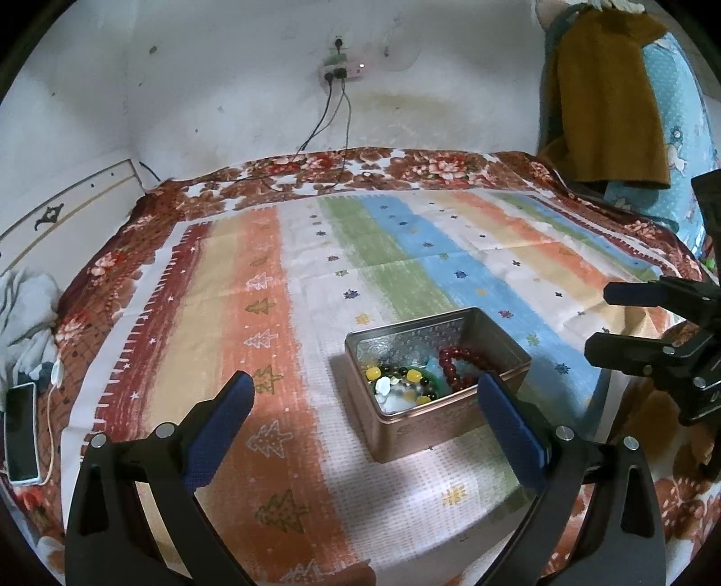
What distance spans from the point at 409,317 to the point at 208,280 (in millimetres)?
343

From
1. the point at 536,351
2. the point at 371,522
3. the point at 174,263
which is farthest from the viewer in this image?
the point at 174,263

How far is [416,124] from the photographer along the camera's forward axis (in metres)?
1.071

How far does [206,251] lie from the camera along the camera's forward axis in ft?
1.705

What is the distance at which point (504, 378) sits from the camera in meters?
0.192

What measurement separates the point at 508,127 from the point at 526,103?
0.733 ft

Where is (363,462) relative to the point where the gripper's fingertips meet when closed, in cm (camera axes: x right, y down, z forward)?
(-0.1, 9.9, 6.6)

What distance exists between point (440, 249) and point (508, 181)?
2.734 feet

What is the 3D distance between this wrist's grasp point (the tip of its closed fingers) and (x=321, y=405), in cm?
13.6

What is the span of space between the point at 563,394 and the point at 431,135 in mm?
1239

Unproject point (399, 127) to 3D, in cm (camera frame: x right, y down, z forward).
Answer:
(15.7, -76.4, 106.6)

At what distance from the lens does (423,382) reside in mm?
256

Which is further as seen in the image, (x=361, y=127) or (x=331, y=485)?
(x=361, y=127)

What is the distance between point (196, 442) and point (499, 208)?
35.33 inches

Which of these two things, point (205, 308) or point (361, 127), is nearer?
point (205, 308)

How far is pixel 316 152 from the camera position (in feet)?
3.456

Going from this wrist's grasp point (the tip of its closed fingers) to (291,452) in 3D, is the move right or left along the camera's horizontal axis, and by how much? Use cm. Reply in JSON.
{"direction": "left", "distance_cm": 6.1}

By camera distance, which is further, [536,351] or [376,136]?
[376,136]

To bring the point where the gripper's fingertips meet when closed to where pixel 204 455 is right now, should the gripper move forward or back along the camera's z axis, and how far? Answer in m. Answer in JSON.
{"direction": "back", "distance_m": 0.068}

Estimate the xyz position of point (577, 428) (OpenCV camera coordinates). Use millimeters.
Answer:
(220, 135, 199)

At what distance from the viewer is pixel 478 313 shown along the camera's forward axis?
266 mm

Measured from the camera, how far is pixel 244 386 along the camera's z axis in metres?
0.099

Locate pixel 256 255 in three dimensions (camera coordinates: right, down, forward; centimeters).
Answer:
(-20.4, -7.9, 49.2)

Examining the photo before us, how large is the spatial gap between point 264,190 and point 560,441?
958 mm

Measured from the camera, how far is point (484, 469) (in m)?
0.186

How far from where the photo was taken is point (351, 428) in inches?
8.83

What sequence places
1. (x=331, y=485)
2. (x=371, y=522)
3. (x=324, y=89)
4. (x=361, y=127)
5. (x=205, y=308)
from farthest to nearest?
(x=361, y=127) > (x=324, y=89) > (x=205, y=308) > (x=331, y=485) > (x=371, y=522)
